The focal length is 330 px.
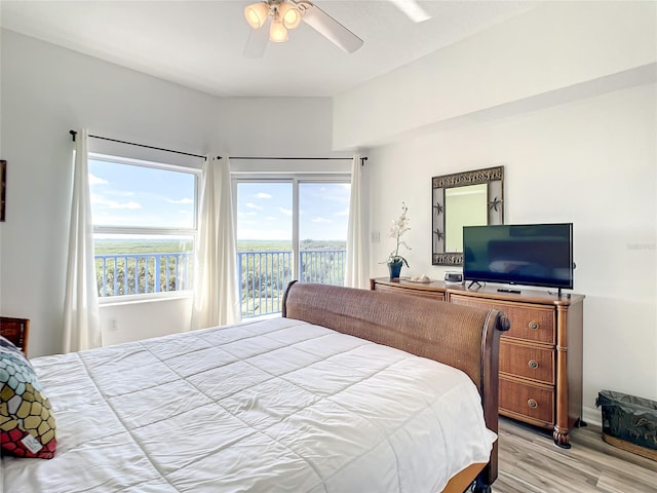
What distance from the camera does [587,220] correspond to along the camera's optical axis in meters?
2.34

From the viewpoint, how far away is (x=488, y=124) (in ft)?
9.34

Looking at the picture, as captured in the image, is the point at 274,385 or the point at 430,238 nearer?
the point at 274,385

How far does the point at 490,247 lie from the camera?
254cm

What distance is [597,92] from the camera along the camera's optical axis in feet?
7.44

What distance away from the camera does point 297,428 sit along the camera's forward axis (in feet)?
3.15

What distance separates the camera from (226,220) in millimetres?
3672

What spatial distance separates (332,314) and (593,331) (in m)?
1.86

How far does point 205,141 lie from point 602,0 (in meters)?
3.53

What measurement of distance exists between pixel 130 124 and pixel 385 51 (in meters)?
2.50

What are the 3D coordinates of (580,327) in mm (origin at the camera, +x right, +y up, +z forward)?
(1739, -556, 2281)

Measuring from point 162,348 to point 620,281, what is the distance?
2.87 meters

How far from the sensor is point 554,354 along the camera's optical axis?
2043 millimetres

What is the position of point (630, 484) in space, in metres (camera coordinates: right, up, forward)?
(1.56, -1.23, 1.71)

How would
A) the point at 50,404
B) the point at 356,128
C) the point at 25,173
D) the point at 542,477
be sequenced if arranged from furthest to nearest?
the point at 356,128 → the point at 25,173 → the point at 542,477 → the point at 50,404

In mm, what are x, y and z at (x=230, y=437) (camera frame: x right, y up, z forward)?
(-274, -532, 924)

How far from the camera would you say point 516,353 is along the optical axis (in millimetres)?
2186

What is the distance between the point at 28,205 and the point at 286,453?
3.12 m

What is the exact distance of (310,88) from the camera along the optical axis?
11.9 feet

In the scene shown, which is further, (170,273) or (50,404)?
(170,273)

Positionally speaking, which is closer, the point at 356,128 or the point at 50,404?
the point at 50,404

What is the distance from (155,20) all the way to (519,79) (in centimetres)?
271

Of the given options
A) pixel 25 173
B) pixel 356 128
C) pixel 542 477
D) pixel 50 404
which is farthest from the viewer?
pixel 356 128
